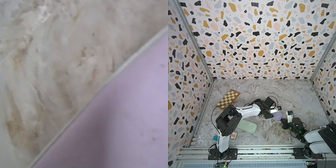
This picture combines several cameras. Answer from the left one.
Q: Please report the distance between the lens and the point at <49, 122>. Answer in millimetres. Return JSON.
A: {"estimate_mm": 172}
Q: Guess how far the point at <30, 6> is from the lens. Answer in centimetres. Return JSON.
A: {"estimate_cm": 19.9}
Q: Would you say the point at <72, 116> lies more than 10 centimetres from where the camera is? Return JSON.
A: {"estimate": true}
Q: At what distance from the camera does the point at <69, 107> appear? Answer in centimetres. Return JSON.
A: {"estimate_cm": 16.3}
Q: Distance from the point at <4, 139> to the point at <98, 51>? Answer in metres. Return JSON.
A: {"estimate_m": 0.121}
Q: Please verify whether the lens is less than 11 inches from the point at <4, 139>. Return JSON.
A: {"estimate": true}
